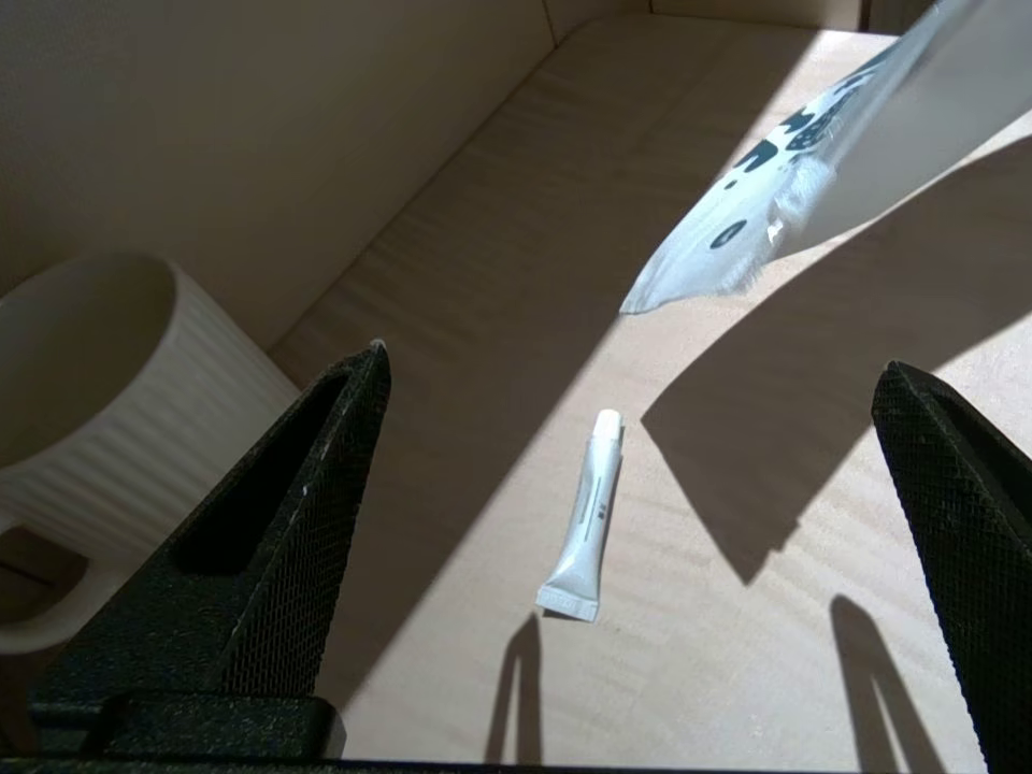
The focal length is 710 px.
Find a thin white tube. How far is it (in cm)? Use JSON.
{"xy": [584, 519], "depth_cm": 24.5}
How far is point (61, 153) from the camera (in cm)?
24.0
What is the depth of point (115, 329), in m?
0.253
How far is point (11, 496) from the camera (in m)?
0.192
